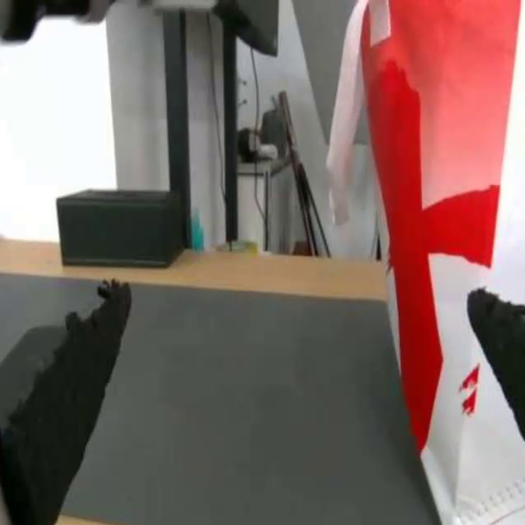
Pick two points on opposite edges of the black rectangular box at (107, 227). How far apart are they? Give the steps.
Physical size ≈ 22.7 cm
Edge pixels: (59, 227), (183, 229)
Size in the image = √((183 − 59)² + (229 − 227)²) = 124 px
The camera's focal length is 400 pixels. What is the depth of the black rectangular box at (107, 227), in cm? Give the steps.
Distance from the camera = focal length × physical size ÷ size in the image = 400 × 22.7 ÷ 124 = 73.2 cm
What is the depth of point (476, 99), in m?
0.200
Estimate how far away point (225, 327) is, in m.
0.538
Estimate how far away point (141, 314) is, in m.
0.561
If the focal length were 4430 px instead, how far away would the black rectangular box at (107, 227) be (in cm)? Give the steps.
Distance from the camera = focal length × physical size ÷ size in the image = 4430 × 22.7 ÷ 124 = 811.0 cm
